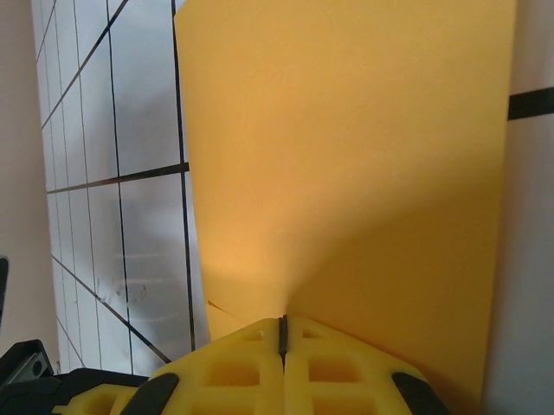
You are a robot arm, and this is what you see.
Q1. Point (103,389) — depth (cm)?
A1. 13.2 cm.

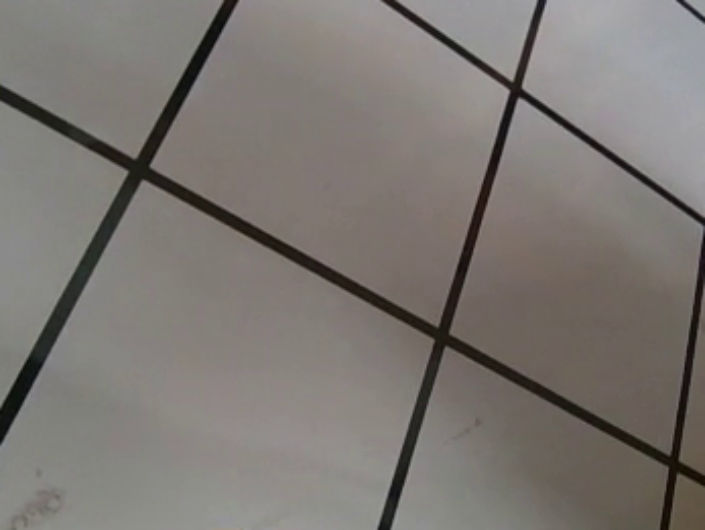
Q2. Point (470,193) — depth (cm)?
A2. 26.2 cm.

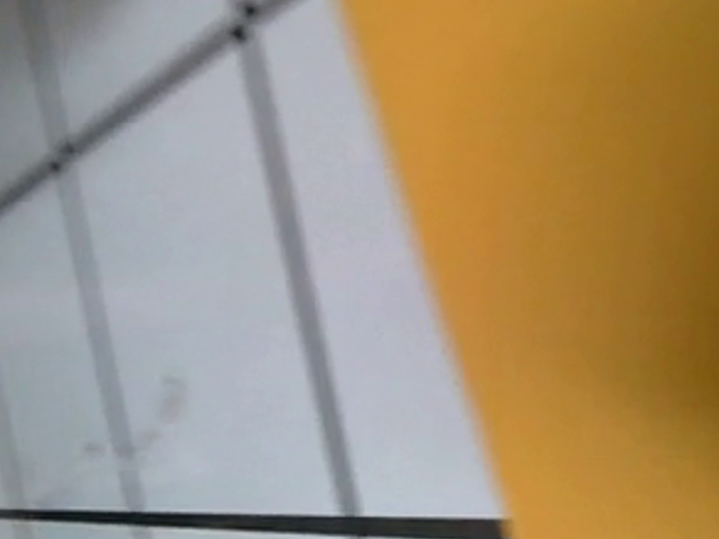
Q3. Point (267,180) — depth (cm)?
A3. 19.4 cm.

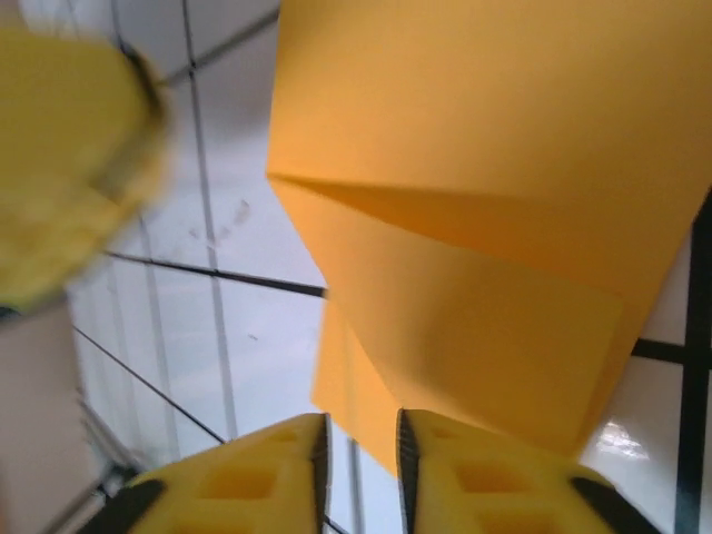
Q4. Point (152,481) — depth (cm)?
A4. 6.5 cm.

